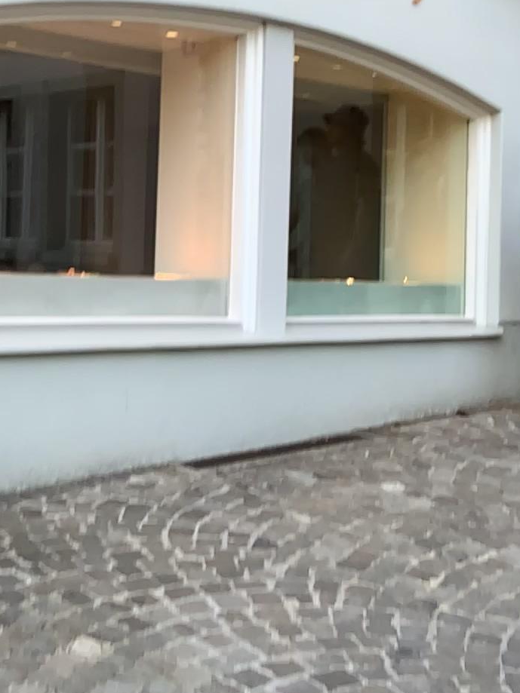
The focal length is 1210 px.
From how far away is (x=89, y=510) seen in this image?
13.8 feet

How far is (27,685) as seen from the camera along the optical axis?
2.80 meters

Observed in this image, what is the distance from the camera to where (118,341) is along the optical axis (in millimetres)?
4662

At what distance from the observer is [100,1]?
4386 millimetres

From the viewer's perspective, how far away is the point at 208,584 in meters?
3.59

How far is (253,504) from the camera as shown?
430 centimetres

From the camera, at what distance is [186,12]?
15.3ft

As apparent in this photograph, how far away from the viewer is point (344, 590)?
358 centimetres

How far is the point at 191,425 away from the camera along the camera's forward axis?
4898mm
